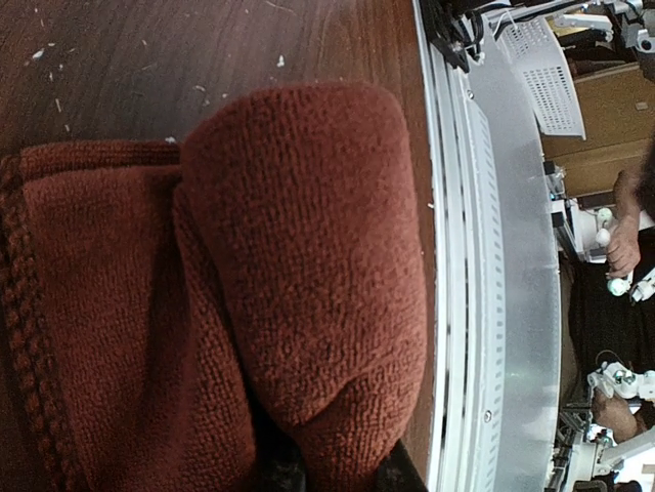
depth at point [253, 362]: 65 millimetres.
depth to point [246, 328]: 64 millimetres.
point [519, 274] distance to camera: 334 millimetres.
point [505, 261] camera range: 295 millimetres.
spatial distance point [415, 83] to point [253, 362]: 213 millimetres.
point-to-point distance point [519, 274]–point [505, 261]: 57 millimetres.
point [415, 83] observed depth: 211 millimetres.
point [369, 318] depth value: 66 millimetres.
